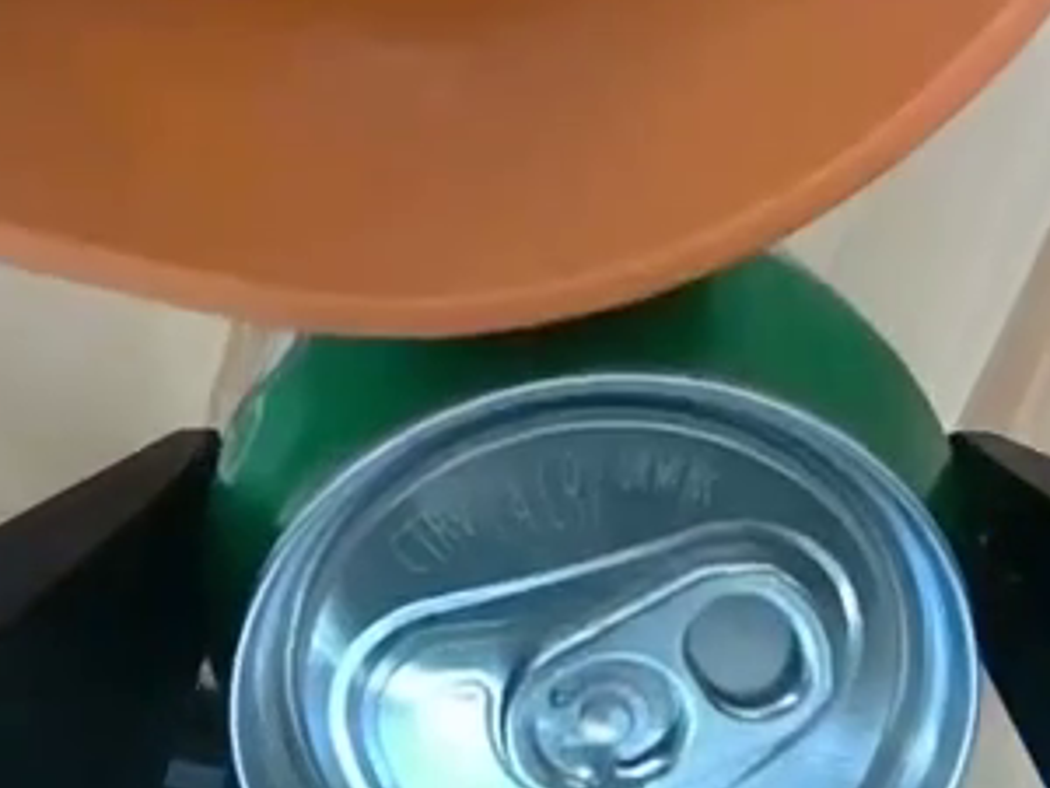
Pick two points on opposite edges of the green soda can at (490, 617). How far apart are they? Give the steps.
Physical size ≈ 5.5 cm
Opposite edges: (236, 649), (948, 560)
Apparent size = √((948 − 236)² + (649 − 560)²) = 718 px
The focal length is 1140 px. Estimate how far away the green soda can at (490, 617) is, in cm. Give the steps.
Depth = focal length × physical size ÷ apparent size = 1140 × 5.5 ÷ 718 = 8.7 cm
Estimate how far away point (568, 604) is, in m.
0.09
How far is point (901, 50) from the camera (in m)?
0.08
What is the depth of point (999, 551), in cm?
9.6
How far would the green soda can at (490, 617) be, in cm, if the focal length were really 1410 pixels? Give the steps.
Depth = focal length × physical size ÷ apparent size = 1410 × 5.5 ÷ 718 = 10.8 cm
